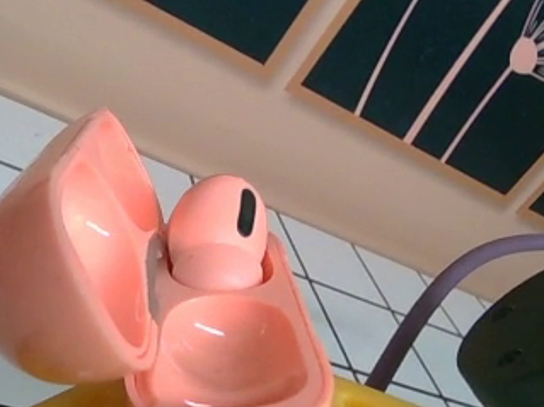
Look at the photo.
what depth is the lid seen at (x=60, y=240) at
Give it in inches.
approximately 2.4 inches
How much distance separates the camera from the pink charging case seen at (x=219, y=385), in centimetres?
approximately 7.4 centimetres
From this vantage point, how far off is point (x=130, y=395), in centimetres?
approximately 6.6 centimetres
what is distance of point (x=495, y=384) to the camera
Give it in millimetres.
approximately 167 millimetres
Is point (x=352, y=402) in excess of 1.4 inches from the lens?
yes
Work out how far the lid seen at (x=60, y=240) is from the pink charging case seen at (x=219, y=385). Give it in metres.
approximately 0.025 metres
